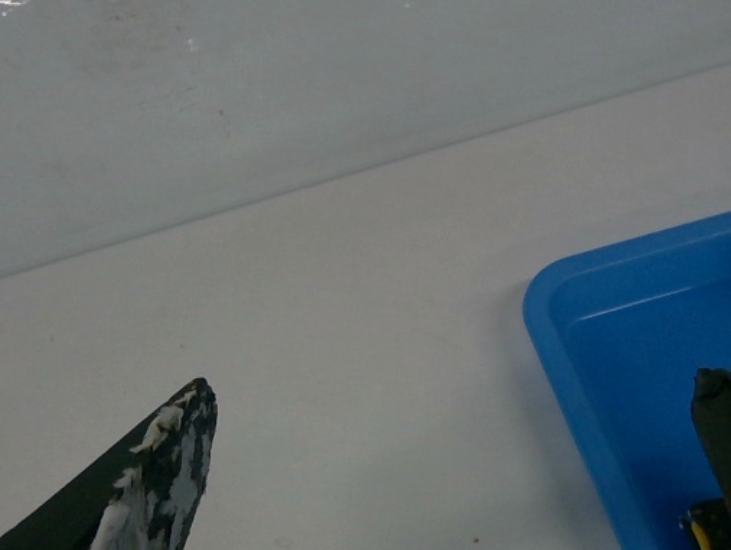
- Is the spot at pixel (539, 46) less than 10 inches from the camera? Return a boolean.
- false
- Depth reading at the spot at pixel (62, 22)? Report lengths in inches.
- 15 inches
- Give the depth of the spot at pixel (404, 221) relative to the camera. Report lengths in inches.
- 16 inches
- Find the distance between the spot at pixel (539, 46) and the spot at pixel (404, 221). Report lengths in inches.
- 7 inches
